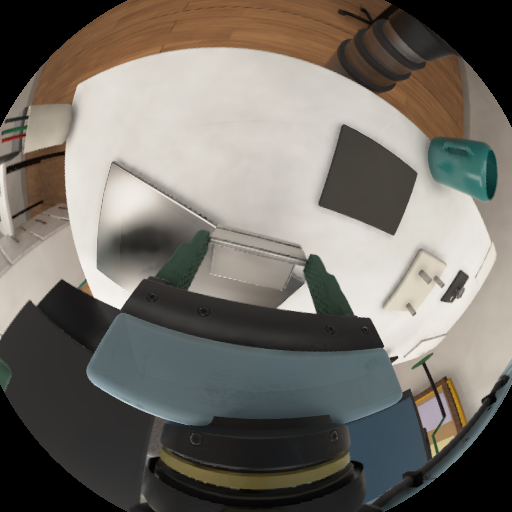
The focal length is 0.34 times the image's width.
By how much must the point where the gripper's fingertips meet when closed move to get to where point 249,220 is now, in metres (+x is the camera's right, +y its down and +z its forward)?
(-0.012, -0.048, 0.097)

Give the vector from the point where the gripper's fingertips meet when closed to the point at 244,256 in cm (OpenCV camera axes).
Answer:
(-1.4, 0.4, 2.2)

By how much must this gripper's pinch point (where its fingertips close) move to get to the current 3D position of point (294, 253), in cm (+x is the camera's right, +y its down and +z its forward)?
(3.2, 0.1, 0.1)

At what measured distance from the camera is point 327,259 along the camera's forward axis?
280 millimetres

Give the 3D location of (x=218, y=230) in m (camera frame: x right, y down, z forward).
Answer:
(-0.034, -0.023, 0.153)

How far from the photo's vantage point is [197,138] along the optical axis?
0.616 ft

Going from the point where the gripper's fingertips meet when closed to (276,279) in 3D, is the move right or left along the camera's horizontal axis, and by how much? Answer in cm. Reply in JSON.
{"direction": "right", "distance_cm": 2.0}

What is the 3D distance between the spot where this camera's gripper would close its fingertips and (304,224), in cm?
12.8

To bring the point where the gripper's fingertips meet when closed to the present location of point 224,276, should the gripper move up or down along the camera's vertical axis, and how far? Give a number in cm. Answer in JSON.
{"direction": "down", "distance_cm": 2.6}

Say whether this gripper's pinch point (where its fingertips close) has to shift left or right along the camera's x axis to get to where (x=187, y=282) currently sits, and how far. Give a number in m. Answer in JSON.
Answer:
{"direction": "left", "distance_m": 0.045}

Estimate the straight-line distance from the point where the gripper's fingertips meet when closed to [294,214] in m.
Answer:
0.12

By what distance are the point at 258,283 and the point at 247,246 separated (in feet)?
0.21

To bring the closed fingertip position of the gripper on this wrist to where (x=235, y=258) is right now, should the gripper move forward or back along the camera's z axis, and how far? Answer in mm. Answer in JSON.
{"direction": "forward", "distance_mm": 23}

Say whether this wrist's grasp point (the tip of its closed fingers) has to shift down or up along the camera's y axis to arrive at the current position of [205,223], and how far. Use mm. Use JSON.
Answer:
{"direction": "up", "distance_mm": 43}

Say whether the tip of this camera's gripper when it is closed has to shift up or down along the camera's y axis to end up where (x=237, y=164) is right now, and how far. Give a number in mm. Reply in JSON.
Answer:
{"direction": "up", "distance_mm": 119}

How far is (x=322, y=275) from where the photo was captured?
0.12 m

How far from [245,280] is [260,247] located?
0.191 ft

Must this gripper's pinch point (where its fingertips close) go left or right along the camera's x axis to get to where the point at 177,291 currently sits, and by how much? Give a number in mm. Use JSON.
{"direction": "left", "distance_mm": 33}

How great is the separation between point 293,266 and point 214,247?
0.277ft

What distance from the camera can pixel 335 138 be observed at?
182 millimetres
